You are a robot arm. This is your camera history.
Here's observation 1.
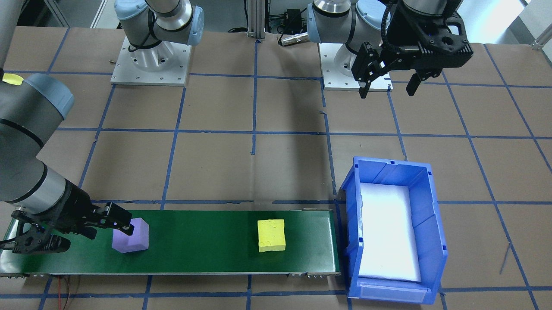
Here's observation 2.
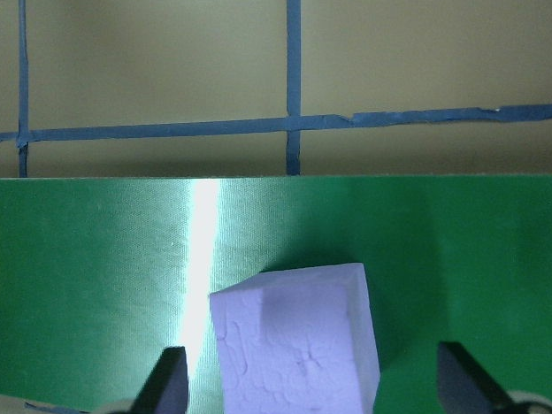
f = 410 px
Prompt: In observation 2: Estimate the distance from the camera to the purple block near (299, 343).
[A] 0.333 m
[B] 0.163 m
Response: B

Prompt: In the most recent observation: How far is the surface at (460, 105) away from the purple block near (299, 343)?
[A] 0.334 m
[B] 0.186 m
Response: B

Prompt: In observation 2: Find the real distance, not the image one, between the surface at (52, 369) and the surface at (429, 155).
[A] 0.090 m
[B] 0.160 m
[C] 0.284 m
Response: C

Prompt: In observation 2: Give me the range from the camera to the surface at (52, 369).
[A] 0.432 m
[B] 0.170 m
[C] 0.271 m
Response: C

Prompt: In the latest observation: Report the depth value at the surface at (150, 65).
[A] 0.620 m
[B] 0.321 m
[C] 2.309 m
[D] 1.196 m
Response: B

